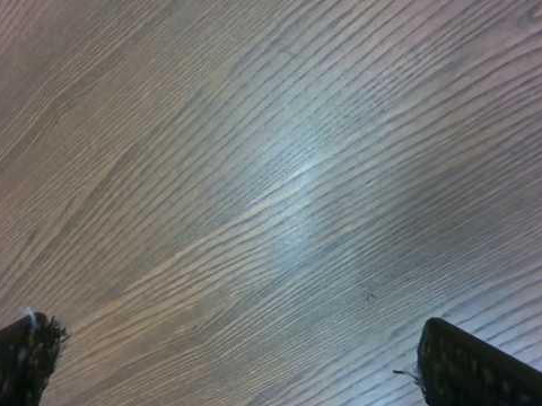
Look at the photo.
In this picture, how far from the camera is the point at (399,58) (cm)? Along the camera's viewing axis, the point at (399,58) is 31.0 centimetres out.
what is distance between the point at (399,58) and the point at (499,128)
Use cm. Going straight from the point at (399,58) to the point at (499,128) covers 9.6 centimetres.
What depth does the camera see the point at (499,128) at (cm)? The range from the camera to the point at (499,128) is 29.9 centimetres.
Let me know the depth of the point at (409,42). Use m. The point at (409,42) is at a depth of 0.307 metres.
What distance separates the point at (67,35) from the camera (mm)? The estimated depth of the point at (67,35) from the camera is 378 millimetres.
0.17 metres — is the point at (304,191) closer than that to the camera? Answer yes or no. no
